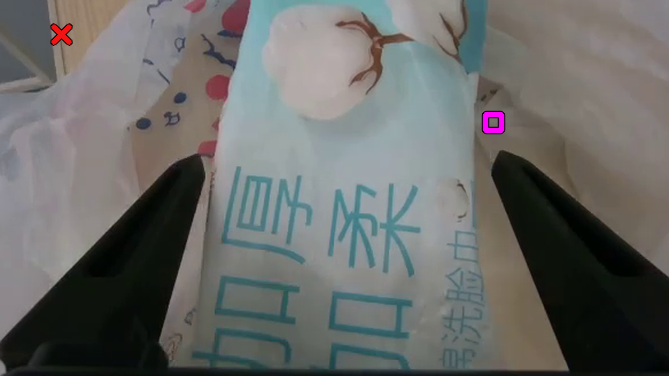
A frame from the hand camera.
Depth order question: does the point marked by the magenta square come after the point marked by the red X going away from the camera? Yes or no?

No.

